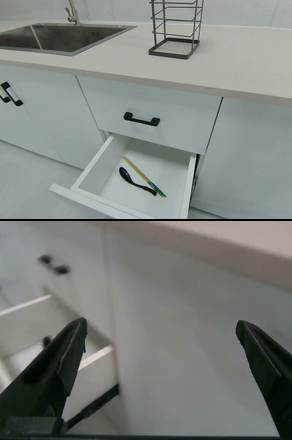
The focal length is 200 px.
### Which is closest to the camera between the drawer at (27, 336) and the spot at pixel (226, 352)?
the spot at pixel (226, 352)

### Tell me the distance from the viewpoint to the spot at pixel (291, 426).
around 0.078 m

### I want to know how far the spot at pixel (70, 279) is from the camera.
around 0.395 m

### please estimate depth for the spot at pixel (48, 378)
around 0.079 m

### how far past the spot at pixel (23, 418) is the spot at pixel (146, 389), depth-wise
around 0.332 m

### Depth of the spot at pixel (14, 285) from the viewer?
around 0.791 m

